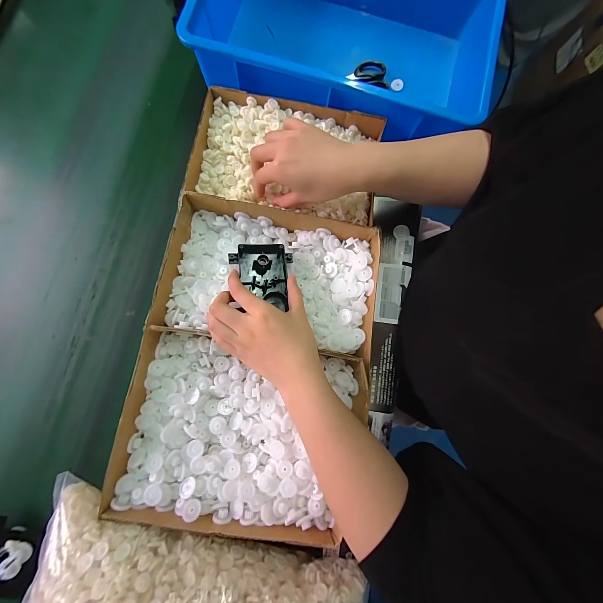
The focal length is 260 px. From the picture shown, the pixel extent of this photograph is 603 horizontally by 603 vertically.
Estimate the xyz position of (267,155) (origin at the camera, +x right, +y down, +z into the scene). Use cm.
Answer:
(-4.1, -17.5, 31.4)

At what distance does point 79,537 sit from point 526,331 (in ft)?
1.866

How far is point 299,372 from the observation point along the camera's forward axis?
27.1cm

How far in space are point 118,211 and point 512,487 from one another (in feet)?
1.927

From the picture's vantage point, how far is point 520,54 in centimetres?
62.1

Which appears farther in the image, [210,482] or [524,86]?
[524,86]

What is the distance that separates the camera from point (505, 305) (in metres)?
0.381

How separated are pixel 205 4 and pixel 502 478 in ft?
2.271

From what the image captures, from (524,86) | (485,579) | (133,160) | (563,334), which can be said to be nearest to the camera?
(485,579)

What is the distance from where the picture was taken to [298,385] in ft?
0.873

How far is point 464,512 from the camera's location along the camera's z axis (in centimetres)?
25.3

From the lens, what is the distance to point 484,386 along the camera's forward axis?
360mm

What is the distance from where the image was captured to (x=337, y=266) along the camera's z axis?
1.210 ft

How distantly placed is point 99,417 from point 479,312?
54.3cm

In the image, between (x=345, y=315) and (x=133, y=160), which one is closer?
(x=345, y=315)

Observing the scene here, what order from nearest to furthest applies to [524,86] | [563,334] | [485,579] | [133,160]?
[485,579]
[563,334]
[133,160]
[524,86]

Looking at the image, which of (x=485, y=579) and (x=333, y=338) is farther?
(x=333, y=338)

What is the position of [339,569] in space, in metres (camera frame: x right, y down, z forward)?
(0.042, 0.293, 0.288)

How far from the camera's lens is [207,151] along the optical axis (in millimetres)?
368

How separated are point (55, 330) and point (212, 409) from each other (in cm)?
24.1

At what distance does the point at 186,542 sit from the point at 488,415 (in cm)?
38.2

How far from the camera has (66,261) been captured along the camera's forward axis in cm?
37.2

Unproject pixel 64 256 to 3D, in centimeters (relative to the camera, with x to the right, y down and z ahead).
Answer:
(-33.7, -6.4, 37.4)
